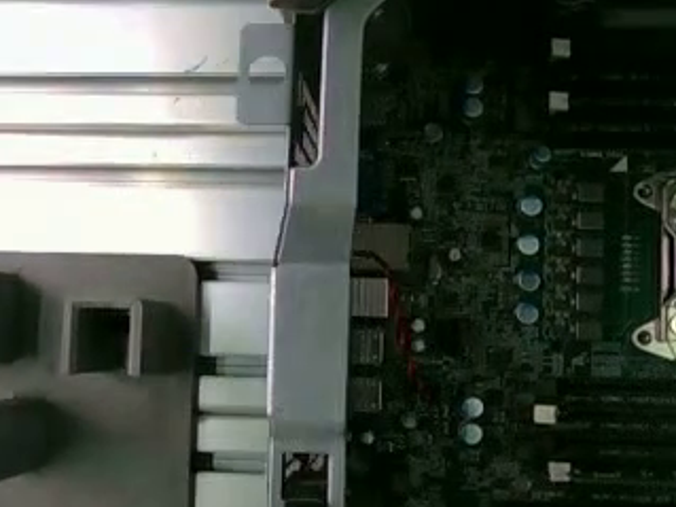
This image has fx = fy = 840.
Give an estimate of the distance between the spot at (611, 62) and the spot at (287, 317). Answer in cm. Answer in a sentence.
In the real scene, the spot at (611, 62) and the spot at (287, 317) are separated by 20.6 centimeters, point to point.
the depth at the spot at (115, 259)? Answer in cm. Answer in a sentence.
The camera is separated from the spot at (115, 259) by 35.0 centimeters.
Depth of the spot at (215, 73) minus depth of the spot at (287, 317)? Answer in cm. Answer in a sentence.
Measured from the camera, the spot at (215, 73) sits behind the spot at (287, 317) by 18.2 centimeters.
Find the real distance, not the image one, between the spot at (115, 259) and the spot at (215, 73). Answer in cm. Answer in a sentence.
The spot at (215, 73) lies at a distance from the spot at (115, 259) of about 8.9 centimeters.
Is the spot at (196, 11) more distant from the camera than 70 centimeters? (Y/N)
N
